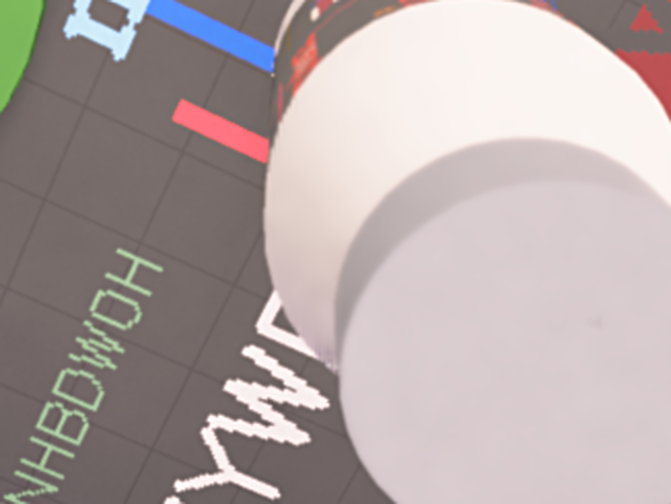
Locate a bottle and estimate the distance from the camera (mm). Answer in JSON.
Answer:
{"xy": [492, 254], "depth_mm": 92}

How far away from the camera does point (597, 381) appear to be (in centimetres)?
9.5

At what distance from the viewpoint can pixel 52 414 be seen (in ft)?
0.73

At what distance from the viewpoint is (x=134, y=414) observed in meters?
0.22

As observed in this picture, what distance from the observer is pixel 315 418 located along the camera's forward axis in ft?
0.74

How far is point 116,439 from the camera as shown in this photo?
22.6 centimetres

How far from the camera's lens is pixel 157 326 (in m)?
0.22
